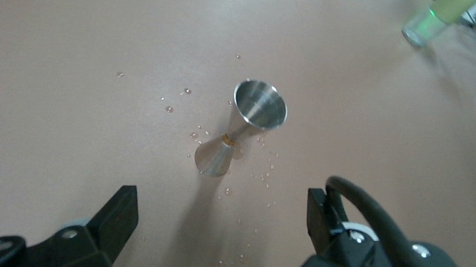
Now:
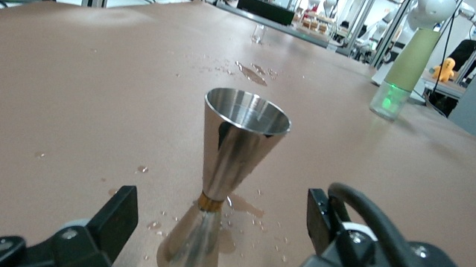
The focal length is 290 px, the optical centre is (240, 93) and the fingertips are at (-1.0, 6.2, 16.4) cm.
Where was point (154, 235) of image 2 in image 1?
[193, 141]
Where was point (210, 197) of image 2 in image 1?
[229, 138]
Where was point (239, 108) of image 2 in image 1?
[253, 106]
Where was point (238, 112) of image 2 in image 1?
[252, 109]
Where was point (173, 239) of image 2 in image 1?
[205, 149]
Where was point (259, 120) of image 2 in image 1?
[264, 115]
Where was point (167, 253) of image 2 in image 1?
[201, 158]
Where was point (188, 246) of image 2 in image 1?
[213, 159]
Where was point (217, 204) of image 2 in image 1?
[233, 143]
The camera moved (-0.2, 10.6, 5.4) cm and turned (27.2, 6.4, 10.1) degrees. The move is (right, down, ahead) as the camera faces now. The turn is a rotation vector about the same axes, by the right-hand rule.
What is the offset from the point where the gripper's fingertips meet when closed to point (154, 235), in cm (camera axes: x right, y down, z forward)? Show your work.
In image 1: (193, 141)
Lens distortion: small
With the camera's turn undone = (193, 141) rotated by (-27.2, -6.4, -10.1) degrees = (169, 326)
Disparity in y = 326 - 235 = 91 px
Pixels from centre = 326 - 93 = 233 px
Depth = (focal length * move down - pixels from centre * move ahead) / disparity = (290 * 10.6 - 233 * 5.4) / 91 = (3074 - 1258.2) / 91 = 1815.8 / 91 = 20.0 cm
Right of the camera ≈ -6.0 cm
Down from the camera ≈ 9.9 cm
From the fingertips = (right, down, depth) - fingertips = (-6.0, 9.9, 20.0) - (-1.0, 6.2, 16.4) = (-5.0, 3.7, 3.6) cm
Between the fingers? no
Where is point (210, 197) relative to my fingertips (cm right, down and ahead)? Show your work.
In image 1: (229, 138)
Lens distortion: small
With the camera's turn undone = (229, 138) rotated by (-27.2, -6.4, -10.1) degrees = (214, 310)
Disparity in y = 310 - 197 = 113 px
Pixels from centre = 310 - 93 = 217 px
Depth = (focal length * move down - pixels from centre * move ahead) / disparity = (290 * 10.6 - 217 * 5.4) / 113 = (3074 - 1171.8) / 113 = 1902.2 / 113 = 16.8 cm
Right of the camera = (x - centre x) * depth / focal length = (210 - 240) * 16.8 / 290 = -1.7 cm
Down from the camera = (y - centre y) * depth / focal length = (197 - 93) * 16.8 / 290 = 6.0 cm
From the fingertips = (right, down, depth) - fingertips = (-1.7, 6.0, 16.8) - (-1.0, 6.2, 16.4) = (-0.7, -0.2, 0.4) cm
Between the fingers? yes
